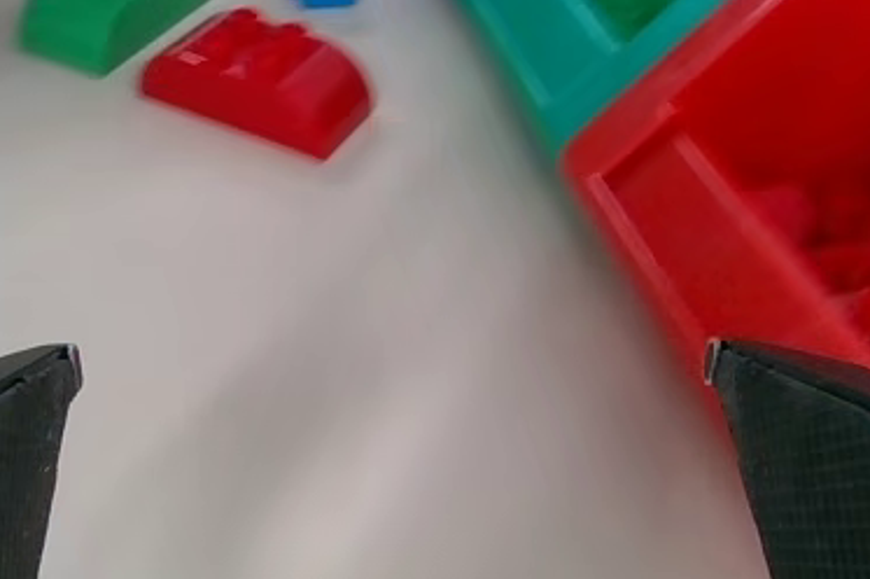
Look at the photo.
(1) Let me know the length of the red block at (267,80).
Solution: 6 cm
